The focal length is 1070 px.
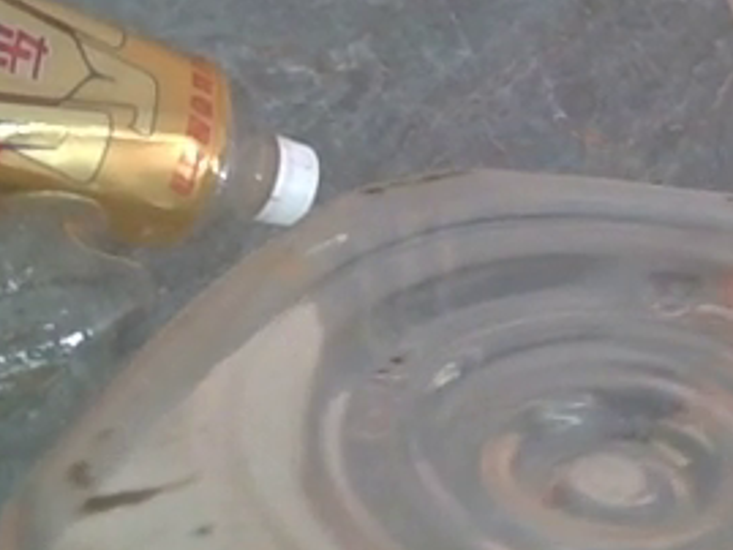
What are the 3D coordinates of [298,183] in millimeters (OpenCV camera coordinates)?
(-22, -31, 373)

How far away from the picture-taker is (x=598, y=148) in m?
0.552

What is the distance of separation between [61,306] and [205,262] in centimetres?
10.5

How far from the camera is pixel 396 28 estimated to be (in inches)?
19.62

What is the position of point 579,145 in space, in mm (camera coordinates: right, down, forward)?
(110, -67, 543)

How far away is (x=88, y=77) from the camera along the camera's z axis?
32.0cm

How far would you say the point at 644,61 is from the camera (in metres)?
0.609

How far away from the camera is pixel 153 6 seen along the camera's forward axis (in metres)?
0.425

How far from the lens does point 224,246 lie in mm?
401

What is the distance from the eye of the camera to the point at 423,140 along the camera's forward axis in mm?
482

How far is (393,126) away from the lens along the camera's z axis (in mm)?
473

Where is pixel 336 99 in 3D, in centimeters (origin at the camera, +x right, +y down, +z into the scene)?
(-1.2, -7.5, 46.0)

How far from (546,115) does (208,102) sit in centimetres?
24.3

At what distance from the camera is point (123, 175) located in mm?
326
